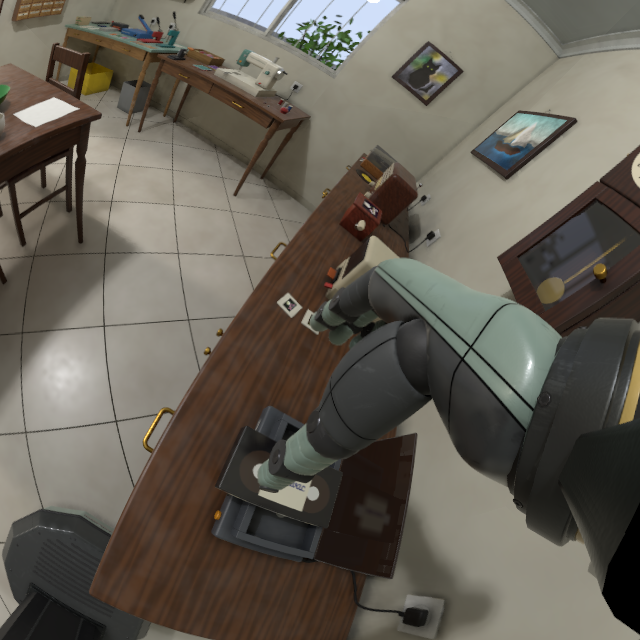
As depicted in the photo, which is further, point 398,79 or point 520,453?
point 398,79

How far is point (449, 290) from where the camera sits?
8.9 cm

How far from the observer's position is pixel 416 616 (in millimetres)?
243

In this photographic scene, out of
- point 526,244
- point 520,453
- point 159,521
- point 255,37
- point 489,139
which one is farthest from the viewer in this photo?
point 255,37

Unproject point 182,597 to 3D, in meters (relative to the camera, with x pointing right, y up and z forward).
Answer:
(-0.207, -0.419, 0.223)

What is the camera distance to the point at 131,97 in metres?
1.564

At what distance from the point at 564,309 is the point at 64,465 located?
60.99 inches

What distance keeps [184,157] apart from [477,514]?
2713mm

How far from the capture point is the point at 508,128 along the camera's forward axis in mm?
1034

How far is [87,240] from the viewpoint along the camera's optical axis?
1097 millimetres

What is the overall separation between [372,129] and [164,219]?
1726mm

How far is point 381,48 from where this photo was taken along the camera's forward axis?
132.9 centimetres

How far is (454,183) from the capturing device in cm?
134.1

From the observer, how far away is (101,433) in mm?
805

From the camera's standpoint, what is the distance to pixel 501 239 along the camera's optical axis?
739 millimetres

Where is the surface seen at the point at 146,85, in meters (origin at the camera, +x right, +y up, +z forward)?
(-1.751, 2.367, 1.652)

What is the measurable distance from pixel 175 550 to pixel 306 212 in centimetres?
259.3

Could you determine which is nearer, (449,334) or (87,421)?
(449,334)

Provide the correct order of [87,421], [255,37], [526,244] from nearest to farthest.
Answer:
[526,244] → [87,421] → [255,37]

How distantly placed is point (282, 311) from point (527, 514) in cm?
60.8

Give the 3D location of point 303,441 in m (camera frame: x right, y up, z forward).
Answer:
(-0.008, -0.058, 0.122)

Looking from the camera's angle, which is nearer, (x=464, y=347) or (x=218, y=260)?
(x=464, y=347)

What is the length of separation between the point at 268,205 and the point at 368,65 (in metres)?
1.473
